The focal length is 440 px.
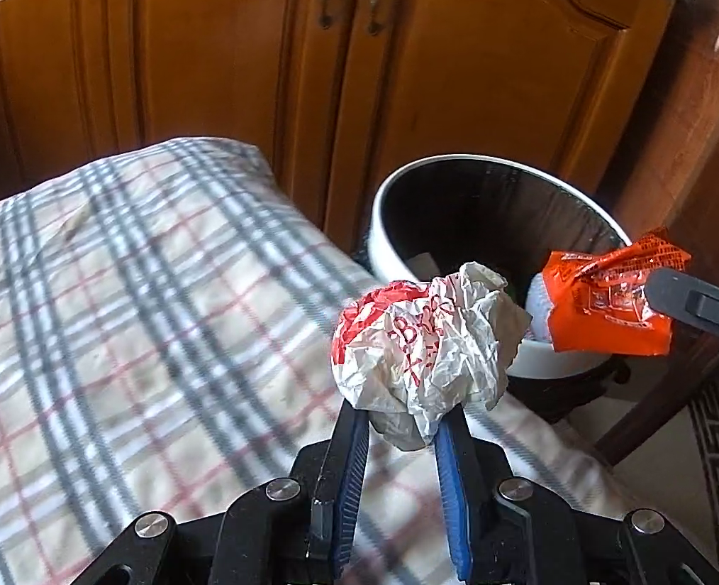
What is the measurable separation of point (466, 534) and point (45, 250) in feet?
0.995

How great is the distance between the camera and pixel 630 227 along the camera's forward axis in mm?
645

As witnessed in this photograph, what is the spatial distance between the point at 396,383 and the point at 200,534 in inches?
2.20

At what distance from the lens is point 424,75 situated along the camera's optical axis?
59.2cm

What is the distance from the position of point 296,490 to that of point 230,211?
0.749ft

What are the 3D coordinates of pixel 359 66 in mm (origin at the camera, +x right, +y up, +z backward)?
(-6, 340, -599)

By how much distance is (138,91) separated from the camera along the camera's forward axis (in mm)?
677

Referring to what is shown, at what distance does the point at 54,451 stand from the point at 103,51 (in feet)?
2.530

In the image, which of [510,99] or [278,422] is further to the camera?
[510,99]

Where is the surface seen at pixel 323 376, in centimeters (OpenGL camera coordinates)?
(-1.8, -4.1, -21.0)

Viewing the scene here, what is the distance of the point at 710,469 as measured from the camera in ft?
2.263

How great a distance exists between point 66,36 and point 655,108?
1099 millimetres

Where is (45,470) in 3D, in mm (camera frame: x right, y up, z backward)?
(-149, -81, -153)

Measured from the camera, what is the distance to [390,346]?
0.102 meters

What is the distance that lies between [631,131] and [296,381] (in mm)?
780

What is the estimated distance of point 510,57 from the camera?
54.3 centimetres

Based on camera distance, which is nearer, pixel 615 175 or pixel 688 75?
pixel 688 75

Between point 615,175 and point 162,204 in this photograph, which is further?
point 615,175

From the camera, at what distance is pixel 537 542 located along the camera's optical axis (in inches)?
2.36

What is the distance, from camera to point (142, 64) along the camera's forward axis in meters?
0.638

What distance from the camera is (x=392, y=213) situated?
1.008 ft

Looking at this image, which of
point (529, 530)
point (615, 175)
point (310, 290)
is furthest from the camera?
point (615, 175)

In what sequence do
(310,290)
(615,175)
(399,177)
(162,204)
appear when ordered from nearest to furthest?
(310,290), (162,204), (399,177), (615,175)
